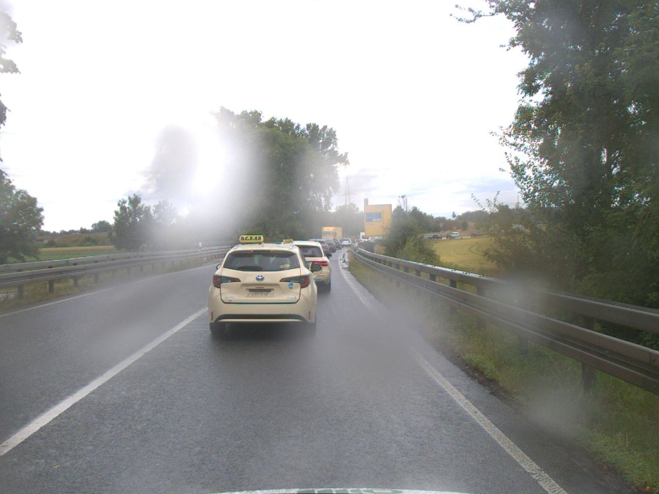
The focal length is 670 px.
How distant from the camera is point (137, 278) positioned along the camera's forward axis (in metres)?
25.7

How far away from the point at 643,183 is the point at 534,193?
500 centimetres

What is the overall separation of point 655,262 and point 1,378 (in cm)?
885

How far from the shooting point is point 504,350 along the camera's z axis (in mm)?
8510

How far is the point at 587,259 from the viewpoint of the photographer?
1161 cm

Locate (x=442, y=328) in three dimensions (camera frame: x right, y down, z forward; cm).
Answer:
(185, 127, 1090)

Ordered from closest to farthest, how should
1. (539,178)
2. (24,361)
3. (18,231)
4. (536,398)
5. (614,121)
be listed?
(536,398)
(24,361)
(539,178)
(614,121)
(18,231)

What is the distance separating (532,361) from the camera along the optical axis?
809 centimetres

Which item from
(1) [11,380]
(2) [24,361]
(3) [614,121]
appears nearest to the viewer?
(1) [11,380]

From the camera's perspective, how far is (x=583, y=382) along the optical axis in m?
6.40

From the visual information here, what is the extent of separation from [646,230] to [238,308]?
5810mm

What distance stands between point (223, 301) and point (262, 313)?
24.8 inches

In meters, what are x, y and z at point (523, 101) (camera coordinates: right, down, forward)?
(5.30, -3.81, 18.30)

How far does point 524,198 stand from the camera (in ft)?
45.5

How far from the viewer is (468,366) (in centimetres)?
820

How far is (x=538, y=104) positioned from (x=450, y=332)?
7.34 metres

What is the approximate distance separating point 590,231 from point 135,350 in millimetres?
8909

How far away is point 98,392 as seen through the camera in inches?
267

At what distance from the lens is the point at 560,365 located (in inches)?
326

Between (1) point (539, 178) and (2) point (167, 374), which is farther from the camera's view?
(1) point (539, 178)

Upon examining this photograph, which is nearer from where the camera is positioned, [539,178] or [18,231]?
[539,178]

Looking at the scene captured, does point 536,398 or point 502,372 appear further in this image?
point 502,372

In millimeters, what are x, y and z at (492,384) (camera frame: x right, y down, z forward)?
(1755, 1410, 7213)
